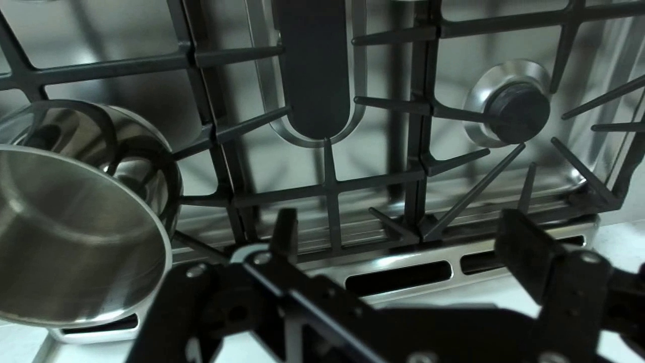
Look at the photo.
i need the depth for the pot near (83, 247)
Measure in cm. 36.1 cm
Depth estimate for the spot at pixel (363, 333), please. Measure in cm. 7.7 cm
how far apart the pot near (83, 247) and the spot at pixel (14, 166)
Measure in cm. 9.3 cm
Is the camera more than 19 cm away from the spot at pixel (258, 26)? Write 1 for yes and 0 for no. 1
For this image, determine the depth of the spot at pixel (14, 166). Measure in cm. 32.8 cm
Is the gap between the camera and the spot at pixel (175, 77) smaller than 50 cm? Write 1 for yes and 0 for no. 1
